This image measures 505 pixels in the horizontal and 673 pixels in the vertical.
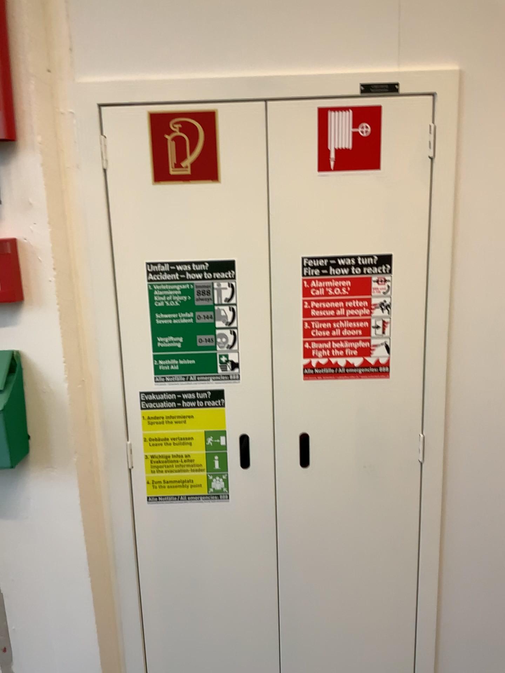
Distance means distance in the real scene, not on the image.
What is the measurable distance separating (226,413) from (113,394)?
27 centimetres

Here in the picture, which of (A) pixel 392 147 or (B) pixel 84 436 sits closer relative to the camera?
(A) pixel 392 147

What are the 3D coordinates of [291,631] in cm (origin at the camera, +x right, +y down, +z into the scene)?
(10, 77, 143)

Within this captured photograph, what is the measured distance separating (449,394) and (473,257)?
1.06ft

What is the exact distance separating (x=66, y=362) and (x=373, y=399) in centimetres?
71

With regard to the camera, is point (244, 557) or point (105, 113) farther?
point (244, 557)

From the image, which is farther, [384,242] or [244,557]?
[244,557]

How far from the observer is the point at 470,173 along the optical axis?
1200 mm

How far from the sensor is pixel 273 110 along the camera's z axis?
1.18 metres

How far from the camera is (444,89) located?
1.17 m

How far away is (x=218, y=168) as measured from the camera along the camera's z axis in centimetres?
121

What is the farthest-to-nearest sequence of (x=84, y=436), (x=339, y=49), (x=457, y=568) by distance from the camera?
(x=457, y=568) → (x=84, y=436) → (x=339, y=49)

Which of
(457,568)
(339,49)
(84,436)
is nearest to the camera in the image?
(339,49)

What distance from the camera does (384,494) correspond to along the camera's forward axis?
1.35 meters

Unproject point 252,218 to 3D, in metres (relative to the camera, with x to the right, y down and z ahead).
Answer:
(0.00, -0.24, 1.23)

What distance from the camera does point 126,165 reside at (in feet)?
3.97

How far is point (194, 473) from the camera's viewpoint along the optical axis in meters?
1.35

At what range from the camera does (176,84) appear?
118 cm

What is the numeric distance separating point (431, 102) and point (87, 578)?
4.40 feet

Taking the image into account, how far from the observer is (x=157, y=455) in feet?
4.39

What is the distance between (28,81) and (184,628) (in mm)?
1329

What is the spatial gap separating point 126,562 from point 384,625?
672 mm

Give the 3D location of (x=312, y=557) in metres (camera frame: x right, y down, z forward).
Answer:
(0.15, 0.56, 1.38)
